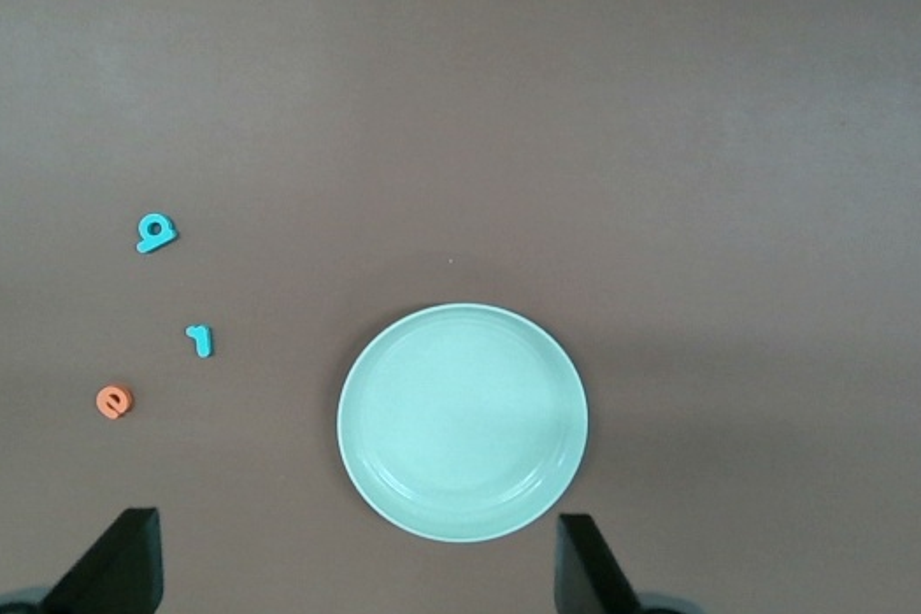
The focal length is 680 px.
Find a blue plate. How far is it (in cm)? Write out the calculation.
Pixel: (462, 406)
Edge pixels: (339, 422), (586, 422)
Size in pixels = 586 - 339 = 247 px
Actual size ~ 19.7 cm
Distance from the camera = focal length * actual size / size in pixels = 680 * 19.7 / 247 = 54.2 cm
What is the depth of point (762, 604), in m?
0.584
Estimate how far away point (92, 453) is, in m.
0.566
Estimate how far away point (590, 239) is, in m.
0.541
